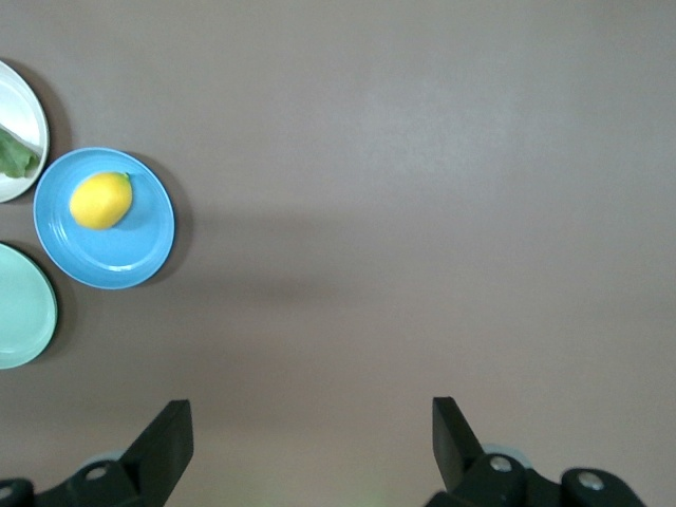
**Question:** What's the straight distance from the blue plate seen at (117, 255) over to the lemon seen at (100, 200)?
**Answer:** 108 millimeters

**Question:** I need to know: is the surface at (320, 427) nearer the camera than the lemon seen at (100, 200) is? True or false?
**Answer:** False

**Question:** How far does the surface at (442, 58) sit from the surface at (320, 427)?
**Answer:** 574 millimeters

